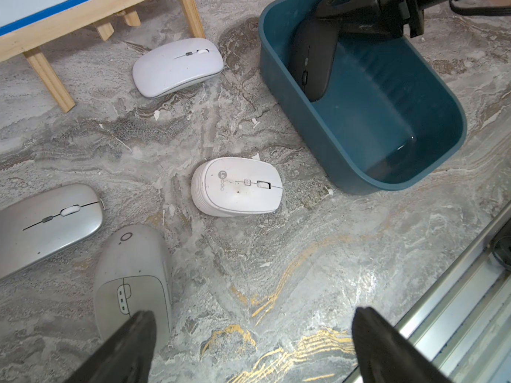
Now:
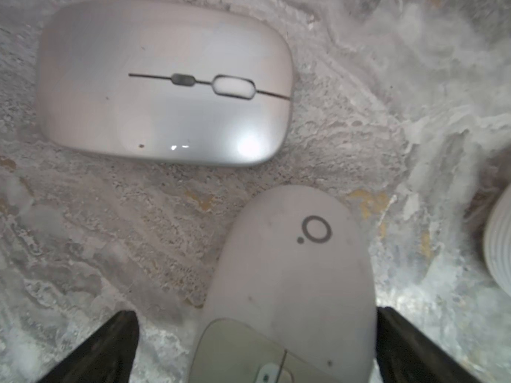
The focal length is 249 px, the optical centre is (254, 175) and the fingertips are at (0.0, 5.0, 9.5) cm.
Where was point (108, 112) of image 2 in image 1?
[18, 248]
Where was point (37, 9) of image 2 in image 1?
out of view
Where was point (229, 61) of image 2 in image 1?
[65, 202]
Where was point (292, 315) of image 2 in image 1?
[118, 265]
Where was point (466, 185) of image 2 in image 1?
[186, 190]
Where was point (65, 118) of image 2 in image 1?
out of view
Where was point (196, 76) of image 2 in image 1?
[52, 215]
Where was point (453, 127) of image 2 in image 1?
[171, 175]
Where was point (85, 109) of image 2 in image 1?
[6, 255]
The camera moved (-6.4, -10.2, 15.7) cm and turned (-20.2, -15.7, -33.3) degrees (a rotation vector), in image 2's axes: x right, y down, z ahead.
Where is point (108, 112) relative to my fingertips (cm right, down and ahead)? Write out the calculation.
Same point in image 1: (18, 248)
Lens distortion: small, but non-square pixels can throw off triangulation
Depth by eye ≈ 9.4 cm
Right of the camera ≈ -5.5 cm
Down from the camera ≈ -2.2 cm
From the fingertips = (right, down, depth) - fingertips = (-5.5, -2.2, 9.4) - (0.0, 5.0, 9.5) = (-5.5, -7.2, -0.1) cm
Would closing now pinch that exact spot? no
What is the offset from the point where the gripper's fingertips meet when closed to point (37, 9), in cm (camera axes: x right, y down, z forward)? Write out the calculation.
Same point in image 1: out of view, so can't triangulate
Depth by eye ≈ 11.3 cm
Right of the camera ≈ -9.9 cm
Down from the camera ≈ -7.1 cm
From the fingertips = (right, down, depth) - fingertips = (-9.9, -7.1, 11.3) - (0.0, 5.0, 9.5) = (-9.9, -12.1, 1.8) cm
Would closing now pinch that exact spot? no
